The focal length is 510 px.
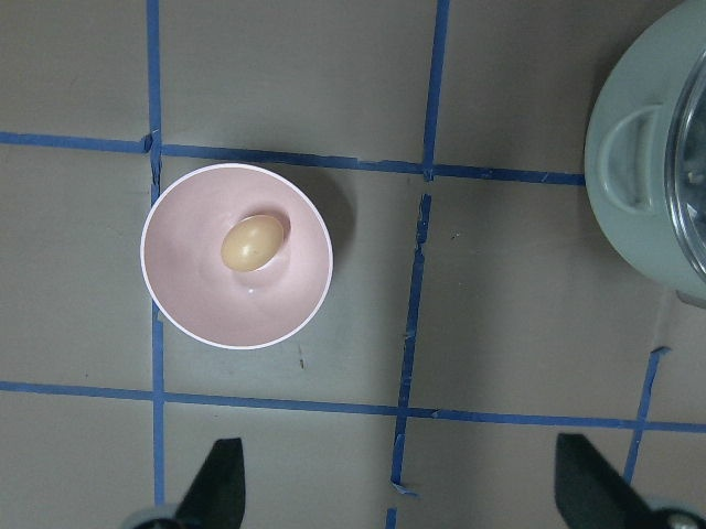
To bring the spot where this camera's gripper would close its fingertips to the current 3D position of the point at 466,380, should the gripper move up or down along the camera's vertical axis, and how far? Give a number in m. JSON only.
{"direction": "down", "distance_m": 0.055}

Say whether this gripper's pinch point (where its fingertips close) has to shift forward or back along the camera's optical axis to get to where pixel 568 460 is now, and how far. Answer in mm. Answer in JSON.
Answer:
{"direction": "back", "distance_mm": 24}

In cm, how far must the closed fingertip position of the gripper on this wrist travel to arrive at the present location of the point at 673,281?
31.5

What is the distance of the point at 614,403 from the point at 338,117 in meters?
0.39

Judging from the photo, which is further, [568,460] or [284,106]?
[284,106]

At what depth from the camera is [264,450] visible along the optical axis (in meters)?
0.52

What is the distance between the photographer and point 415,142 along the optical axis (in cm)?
44.7

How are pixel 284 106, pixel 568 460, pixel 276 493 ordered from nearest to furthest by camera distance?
pixel 568 460 → pixel 284 106 → pixel 276 493

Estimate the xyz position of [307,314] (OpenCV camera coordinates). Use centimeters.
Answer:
(-3.9, 3.8, 40.8)

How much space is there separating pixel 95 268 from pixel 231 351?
146 mm

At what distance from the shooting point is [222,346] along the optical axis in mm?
407

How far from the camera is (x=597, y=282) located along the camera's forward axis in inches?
18.83

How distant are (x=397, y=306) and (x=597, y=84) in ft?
0.85

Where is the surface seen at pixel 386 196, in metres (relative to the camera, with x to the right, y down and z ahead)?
(0.028, -0.063, 0.458)

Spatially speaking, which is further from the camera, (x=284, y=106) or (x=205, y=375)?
(x=205, y=375)

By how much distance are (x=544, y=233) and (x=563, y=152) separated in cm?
7.2

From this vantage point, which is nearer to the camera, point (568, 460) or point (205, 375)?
point (568, 460)

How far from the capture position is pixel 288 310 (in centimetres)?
43.1

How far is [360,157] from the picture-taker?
45.0 cm

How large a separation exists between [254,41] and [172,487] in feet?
1.45

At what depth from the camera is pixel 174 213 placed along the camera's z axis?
0.41 meters

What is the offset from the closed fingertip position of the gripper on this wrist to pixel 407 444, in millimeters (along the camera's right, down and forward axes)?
(40, 123, 357)

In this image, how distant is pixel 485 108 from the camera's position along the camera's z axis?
0.44 meters

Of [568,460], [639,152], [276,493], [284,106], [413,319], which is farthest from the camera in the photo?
[276,493]

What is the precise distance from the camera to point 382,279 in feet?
1.56

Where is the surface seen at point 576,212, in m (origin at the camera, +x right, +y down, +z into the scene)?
(0.199, -0.049, 0.462)

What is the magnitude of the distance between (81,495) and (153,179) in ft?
1.12
